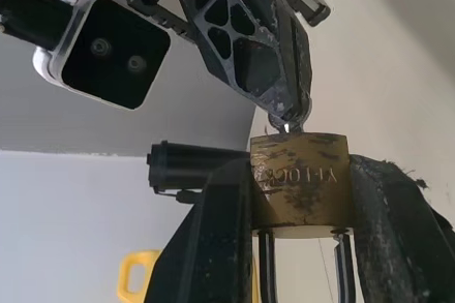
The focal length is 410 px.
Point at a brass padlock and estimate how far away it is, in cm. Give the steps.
Location: (302, 201)
Edge pixels: (257, 186), (350, 184)
Size in the image = sqrt((350 - 257)^2 + (186 - 184)^2) = 93 px
True size ≈ 2.1 cm
Depth = focal length * true size / size in the image = 410 * 2.1 / 93 = 9.3 cm
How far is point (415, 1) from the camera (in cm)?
27.7
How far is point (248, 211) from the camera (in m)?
0.081
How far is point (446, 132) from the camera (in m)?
0.239
